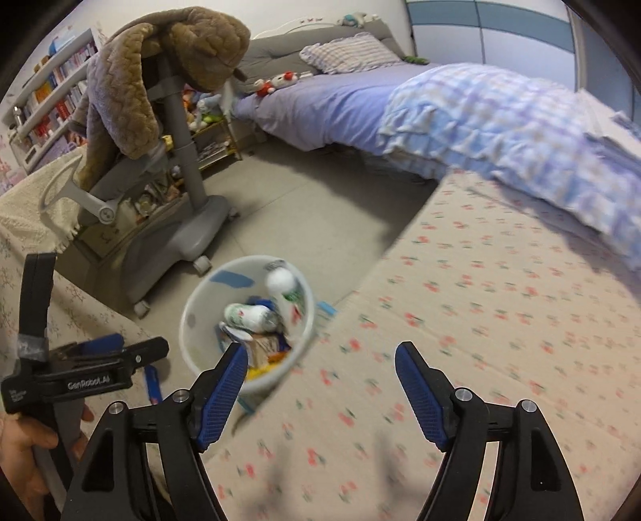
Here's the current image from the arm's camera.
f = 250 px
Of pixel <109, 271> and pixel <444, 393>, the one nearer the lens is pixel <444, 393>.
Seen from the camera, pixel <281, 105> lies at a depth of 90.6 centimetres.
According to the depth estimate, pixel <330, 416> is 19.1 centimetres from the camera.
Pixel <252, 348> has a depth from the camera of 30.2 centimetres.
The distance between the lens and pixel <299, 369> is 22.4 centimetres.
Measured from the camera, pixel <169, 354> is 64.0 centimetres away.
